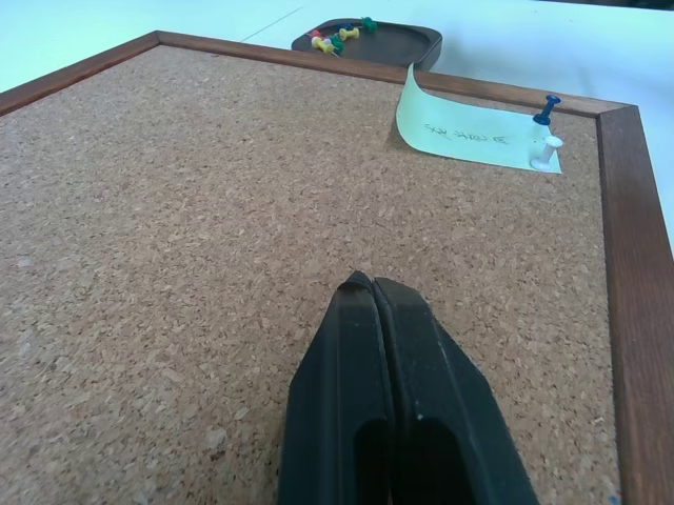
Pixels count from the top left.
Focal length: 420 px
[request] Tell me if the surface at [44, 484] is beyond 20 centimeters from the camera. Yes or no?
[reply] no
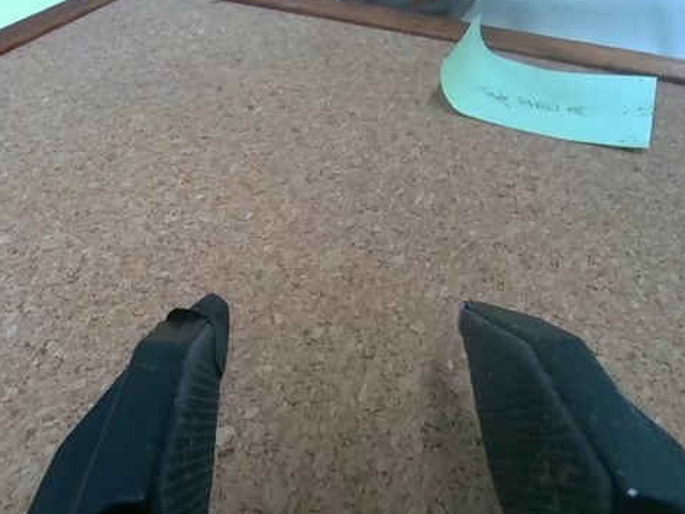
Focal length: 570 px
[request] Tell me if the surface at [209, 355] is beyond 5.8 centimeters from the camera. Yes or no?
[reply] yes
